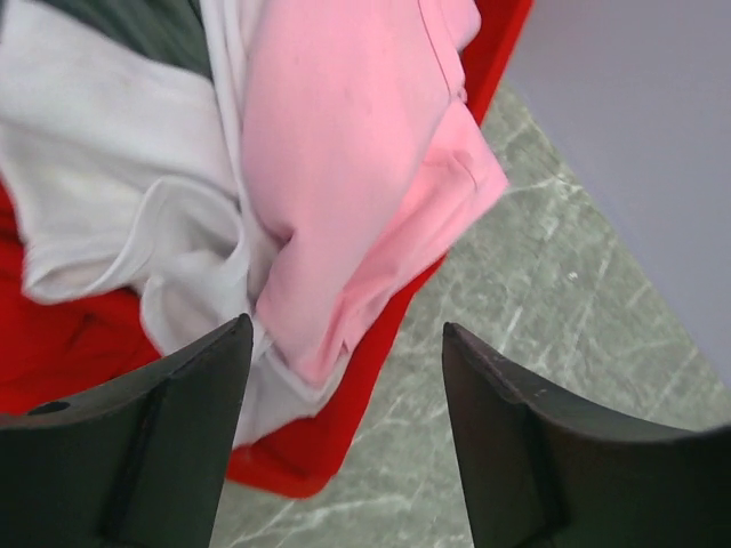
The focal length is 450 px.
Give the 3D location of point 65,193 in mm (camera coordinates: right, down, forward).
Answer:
(-127, -36, 189)

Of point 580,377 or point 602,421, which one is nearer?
point 602,421

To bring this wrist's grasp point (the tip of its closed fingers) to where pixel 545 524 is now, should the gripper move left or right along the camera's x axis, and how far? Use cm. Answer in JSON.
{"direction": "right", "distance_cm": 3.4}

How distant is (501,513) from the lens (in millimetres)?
85

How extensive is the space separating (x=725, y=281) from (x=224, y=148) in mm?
570

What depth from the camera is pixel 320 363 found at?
0.289 metres

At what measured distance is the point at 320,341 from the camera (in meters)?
0.278

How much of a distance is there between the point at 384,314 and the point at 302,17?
0.596 ft

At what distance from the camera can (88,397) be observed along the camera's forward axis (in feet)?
0.268

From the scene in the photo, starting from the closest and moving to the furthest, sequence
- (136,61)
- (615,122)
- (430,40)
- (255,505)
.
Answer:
(136,61)
(430,40)
(255,505)
(615,122)

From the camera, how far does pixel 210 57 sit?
0.698ft

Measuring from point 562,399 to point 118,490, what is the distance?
7.9 cm

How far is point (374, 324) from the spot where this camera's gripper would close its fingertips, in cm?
15.6

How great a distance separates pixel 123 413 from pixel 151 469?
0.052 feet

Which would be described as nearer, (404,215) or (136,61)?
(136,61)

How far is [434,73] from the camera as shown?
0.745 ft

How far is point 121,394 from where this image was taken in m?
0.083

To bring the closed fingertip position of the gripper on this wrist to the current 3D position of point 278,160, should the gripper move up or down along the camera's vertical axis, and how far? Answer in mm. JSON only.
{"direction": "up", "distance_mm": 71}

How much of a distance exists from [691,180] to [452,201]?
0.307 meters

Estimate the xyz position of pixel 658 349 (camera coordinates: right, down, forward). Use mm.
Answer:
(391, 97, 588)

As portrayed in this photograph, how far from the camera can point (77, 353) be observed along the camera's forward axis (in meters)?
0.232

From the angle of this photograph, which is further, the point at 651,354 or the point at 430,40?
the point at 651,354

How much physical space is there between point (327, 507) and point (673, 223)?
46.3 cm

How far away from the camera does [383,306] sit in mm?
300

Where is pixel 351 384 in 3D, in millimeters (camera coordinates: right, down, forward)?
(-8, 71, 297)

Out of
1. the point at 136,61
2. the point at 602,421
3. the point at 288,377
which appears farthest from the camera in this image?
the point at 288,377

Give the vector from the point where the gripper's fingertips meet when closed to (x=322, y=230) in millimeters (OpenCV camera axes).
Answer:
(-14, -40, 68)
